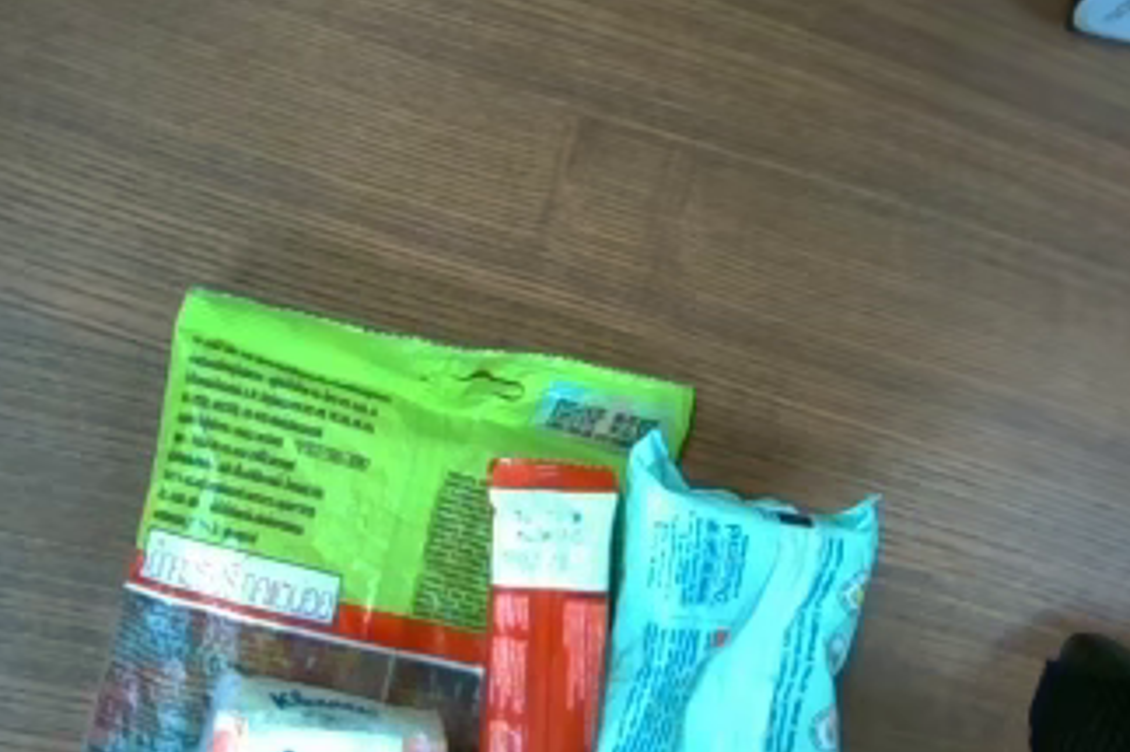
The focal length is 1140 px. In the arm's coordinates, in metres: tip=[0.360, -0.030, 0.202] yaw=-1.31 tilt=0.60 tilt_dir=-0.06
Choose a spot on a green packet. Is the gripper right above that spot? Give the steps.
Green packet: pixel (337, 424)
Going straight down, the gripper lands at: (303, 518)
Error right in the picture ≈ 0.008 m
Error up in the picture ≈ 0.023 m
Picture right, in the arm's axes = (cos(yaw), sin(yaw)) = (cos(-1.31), sin(-1.31)) = (0.258, -0.966)
Picture up, in the arm's axes = (-sin(yaw), cos(yaw)) = (0.966, 0.258)
Move = error right × picture right + error up × picture up = 0.008 × (0.258, -0.966) + 0.023 × (0.966, 0.258) = (0.024, -0.002) m
New position = tip + move = (0.360, -0.030) + (0.024, -0.002) = (0.384, -0.032) m
Distance to move = √(0.024² + (-0.002)²) = 0.024 m
Lined up (within 0.02 m)? 0.024 ≥ 0.02, so no
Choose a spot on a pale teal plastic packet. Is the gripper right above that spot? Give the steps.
Pale teal plastic packet: pixel (739, 571)
Going straight down, the gripper lands at: (303, 518)
Error right in the picture ≈ 0.109 m
Error up in the picture ≈ -0.013 m
Picture right, in the arm's axes = (cos(yaw), sin(yaw)) = (cos(-1.31), sin(-1.31)) = (0.258, -0.966)
Picture up, in the arm's axes = (-sin(yaw), cos(yaw)) = (0.966, 0.258)
Move = error right × picture right + error up × picture up = 0.109 × (0.258, -0.966) + (-0.013) × (0.966, 0.258) = (0.016, -0.109) m
New position = tip + move = (0.360, -0.030) + (0.016, -0.109) = (0.376, -0.139) m
Distance to move = √(0.016² + (-0.109)²) = 0.110 m
Lined up (within 0.02 m)? 0.110 ≥ 0.02, so no
